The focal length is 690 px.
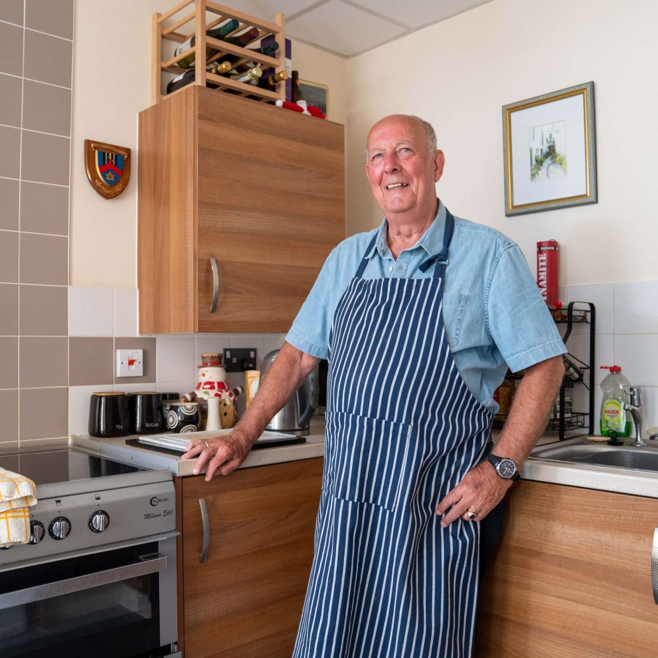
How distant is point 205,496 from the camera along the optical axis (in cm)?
162

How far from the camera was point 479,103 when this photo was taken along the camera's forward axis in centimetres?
234

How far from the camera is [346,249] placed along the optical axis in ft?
5.30

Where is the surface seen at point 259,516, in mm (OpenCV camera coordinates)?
(-174, 469, 1729)

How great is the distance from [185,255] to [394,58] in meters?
1.23

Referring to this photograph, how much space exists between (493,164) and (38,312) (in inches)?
58.9

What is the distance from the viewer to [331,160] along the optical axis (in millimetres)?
2316

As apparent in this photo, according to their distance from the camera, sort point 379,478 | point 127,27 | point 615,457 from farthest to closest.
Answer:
point 127,27 → point 615,457 → point 379,478

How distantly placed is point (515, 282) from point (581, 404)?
0.82 meters

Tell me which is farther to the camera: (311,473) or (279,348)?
(279,348)

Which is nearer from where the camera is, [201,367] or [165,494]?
[165,494]

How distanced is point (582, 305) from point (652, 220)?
0.30 meters

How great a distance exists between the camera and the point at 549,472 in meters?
1.46

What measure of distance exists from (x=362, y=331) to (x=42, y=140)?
1.18 meters

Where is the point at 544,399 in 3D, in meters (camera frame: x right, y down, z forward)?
(0.42, 0.14, 1.36)

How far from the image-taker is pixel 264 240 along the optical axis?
6.98 ft

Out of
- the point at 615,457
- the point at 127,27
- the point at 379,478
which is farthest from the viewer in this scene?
the point at 127,27

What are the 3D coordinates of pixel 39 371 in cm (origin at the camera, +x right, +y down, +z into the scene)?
(-83, 12, 197)

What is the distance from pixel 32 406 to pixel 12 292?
1.07 ft

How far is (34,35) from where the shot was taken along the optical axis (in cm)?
198

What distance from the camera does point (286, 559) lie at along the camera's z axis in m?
1.79

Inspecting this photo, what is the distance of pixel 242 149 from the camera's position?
2.07 metres
